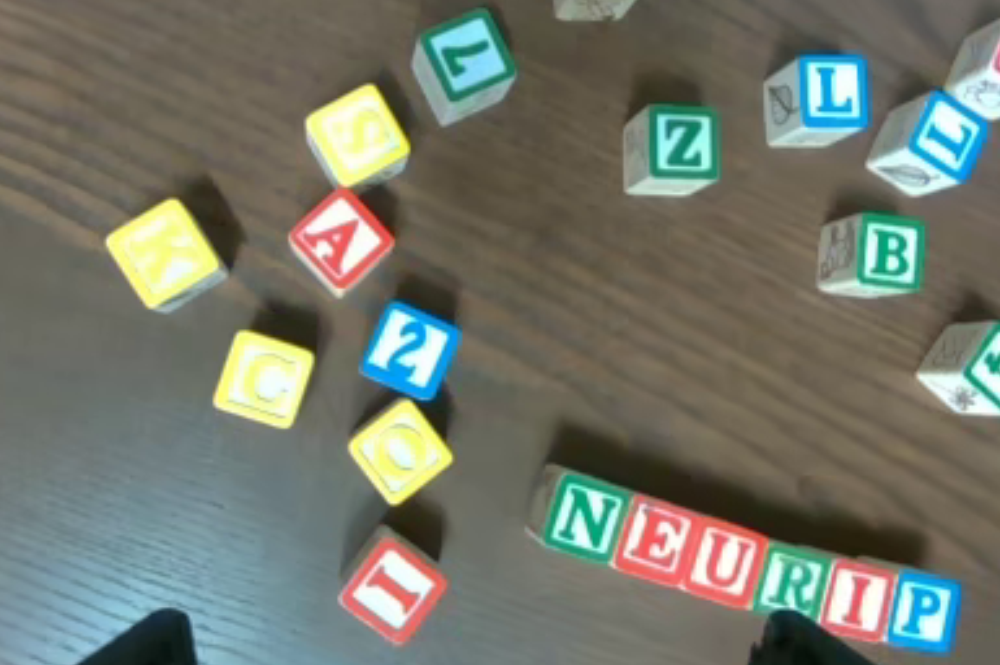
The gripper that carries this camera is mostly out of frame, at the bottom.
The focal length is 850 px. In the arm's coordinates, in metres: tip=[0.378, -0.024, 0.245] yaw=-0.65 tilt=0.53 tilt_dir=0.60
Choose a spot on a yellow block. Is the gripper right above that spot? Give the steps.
Yellow block: at (268, 364)
Going straight down, the gripper lands at: (354, 469)
Error right in the picture ≈ -0.033 m
Error up in the picture ≈ 0.040 m
Picture right, in the arm's axes = (cos(yaw), sin(yaw)) = (cos(-0.65), sin(-0.65)) = (0.796, -0.605)
Picture up, in the arm's axes = (-sin(yaw), cos(yaw)) = (0.605, 0.796)
Move = error right · picture right + error up · picture up = -0.033 · (0.796, -0.605) + 0.040 · (0.605, 0.796) = (-0.002, 0.052) m
Target = tip + move = (0.378, -0.024) + (-0.002, 0.052) = (0.376, 0.028) m
Distance to move = √((-0.002)² + 0.052²) = 0.052 m
Lined up (within 0.02 m)? 0.052 ≥ 0.02, so no
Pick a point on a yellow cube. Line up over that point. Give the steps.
Yellow cube: at (401, 453)
Going straight down, the gripper lands at: (354, 469)
Error right in the picture ≈ 0.016 m
Error up in the picture ≈ 0.009 m
Picture right, in the arm's axes = (cos(yaw), sin(yaw)) = (cos(-0.65), sin(-0.65)) = (0.796, -0.605)
Picture up, in the arm's axes = (-sin(yaw), cos(yaw)) = (0.605, 0.796)
Move = error right · picture right + error up · picture up = 0.016 · (0.796, -0.605) + 0.009 · (0.605, 0.796) = (0.018, -0.003) m
Target = tip + move = (0.378, -0.024) + (0.018, -0.003) = (0.396, -0.027) m
Distance to move = √(0.018² + (-0.003)²) = 0.018 m
Lined up to begin with (within 0.02 m)? 0.018 < 0.02, so yes
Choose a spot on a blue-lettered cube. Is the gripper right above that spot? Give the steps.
Blue-lettered cube: at (816, 105)
Going straight down, the gripper lands at: (354, 469)
Error right in the picture ≈ 0.184 m
Error up in the picture ≈ 0.151 m
Picture right, in the arm's axes = (cos(yaw), sin(yaw)) = (cos(-0.65), sin(-0.65)) = (0.796, -0.605)
Picture up, in the arm's axes = (-sin(yaw), cos(yaw)) = (0.605, 0.796)
Move = error right · picture right + error up · picture up = 0.184 · (0.796, -0.605) + 0.151 · (0.605, 0.796) = (0.238, 0.009) m
Target = tip + move = (0.378, -0.024) + (0.238, 0.009) = (0.616, -0.015) m
Distance to move = √(0.238² + 0.009²) = 0.238 m
Lined up (within 0.02 m)? 0.238 ≥ 0.02, so no
